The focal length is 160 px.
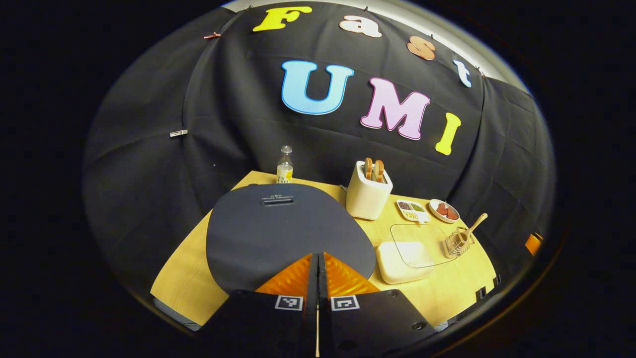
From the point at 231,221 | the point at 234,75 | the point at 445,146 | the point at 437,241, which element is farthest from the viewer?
the point at 445,146

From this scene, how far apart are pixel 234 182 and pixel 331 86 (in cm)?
72.9

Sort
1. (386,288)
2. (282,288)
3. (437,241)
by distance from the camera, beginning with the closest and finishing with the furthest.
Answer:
1. (282,288)
2. (386,288)
3. (437,241)

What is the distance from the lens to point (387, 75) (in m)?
0.547

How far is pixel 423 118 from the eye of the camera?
2.069 ft

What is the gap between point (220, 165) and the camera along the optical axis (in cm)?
72.9

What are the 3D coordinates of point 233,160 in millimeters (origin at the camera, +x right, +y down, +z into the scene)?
(-431, -127, 724)

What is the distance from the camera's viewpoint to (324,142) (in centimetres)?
70.3

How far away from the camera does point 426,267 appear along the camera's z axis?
310 mm

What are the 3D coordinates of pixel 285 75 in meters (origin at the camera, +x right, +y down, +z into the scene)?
(-0.148, -0.554, 0.561)

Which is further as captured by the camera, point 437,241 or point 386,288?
point 437,241

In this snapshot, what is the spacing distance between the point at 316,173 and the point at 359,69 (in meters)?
0.624

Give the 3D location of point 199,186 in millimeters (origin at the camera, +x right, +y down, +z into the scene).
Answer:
(-672, 22, 724)

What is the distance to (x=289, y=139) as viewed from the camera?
692mm

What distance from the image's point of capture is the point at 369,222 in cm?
54.4

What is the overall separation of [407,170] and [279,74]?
0.843 metres

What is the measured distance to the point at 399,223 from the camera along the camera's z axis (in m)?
0.556

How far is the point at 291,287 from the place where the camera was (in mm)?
86

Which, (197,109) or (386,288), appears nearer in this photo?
(386,288)

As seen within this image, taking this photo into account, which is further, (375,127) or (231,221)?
(375,127)

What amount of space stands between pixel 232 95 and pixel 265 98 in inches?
6.93

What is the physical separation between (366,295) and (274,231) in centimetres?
15.5

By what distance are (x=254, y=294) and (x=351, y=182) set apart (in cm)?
56.0
